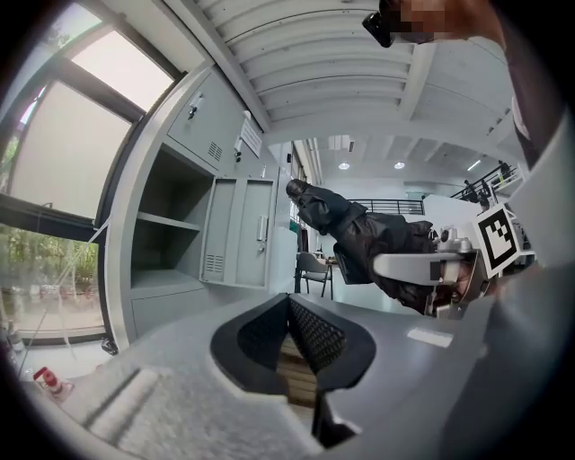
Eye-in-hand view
1. Which lies at the greater depth: the spot at pixel (376, 203) or the umbrella located at (377, 238)?
the spot at pixel (376, 203)
2. whether the spot at pixel (382, 220) is farther from the viewer than the spot at pixel (225, 194)
Reply YES or NO.
NO
3. The spot at pixel (225, 281) and the spot at pixel (318, 148): which of them is farther from the lens?
the spot at pixel (318, 148)
4. The spot at pixel (375, 159): less than 820cm from camera? Reply YES or NO.
YES
